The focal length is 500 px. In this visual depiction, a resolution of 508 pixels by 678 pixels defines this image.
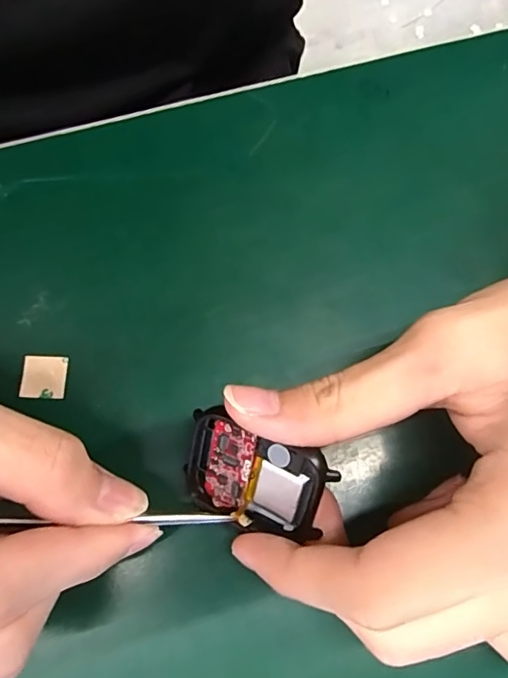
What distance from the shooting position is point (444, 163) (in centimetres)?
20.9

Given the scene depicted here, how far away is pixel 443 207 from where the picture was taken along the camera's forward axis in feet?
0.663

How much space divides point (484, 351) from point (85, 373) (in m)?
0.131

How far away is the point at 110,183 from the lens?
8.05 inches

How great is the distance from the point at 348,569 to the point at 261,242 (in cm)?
12.1

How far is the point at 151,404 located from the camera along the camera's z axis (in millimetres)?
179

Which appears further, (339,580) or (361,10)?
(361,10)

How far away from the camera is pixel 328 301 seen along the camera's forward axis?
0.190m

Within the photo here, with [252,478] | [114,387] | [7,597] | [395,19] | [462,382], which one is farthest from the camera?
[395,19]

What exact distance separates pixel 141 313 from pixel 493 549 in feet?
0.445

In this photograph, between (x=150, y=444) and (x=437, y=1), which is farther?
(x=437, y=1)

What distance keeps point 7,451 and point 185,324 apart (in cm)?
7.8

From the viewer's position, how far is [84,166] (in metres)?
0.207

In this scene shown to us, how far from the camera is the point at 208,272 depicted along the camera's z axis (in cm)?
19.2

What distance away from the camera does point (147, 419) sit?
17.8cm

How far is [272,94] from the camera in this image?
0.712 feet

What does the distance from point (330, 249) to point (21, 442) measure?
127 millimetres

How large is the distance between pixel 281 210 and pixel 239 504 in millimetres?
111

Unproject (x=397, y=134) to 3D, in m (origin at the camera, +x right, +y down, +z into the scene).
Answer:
(0.060, -0.085, 0.212)

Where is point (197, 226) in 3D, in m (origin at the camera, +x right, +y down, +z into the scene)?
(-0.022, -0.044, 0.199)

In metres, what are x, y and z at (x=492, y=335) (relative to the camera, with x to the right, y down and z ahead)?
(0.063, -0.001, 0.132)

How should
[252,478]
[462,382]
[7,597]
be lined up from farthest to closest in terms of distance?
[252,478], [462,382], [7,597]

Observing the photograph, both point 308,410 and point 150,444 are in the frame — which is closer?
point 308,410
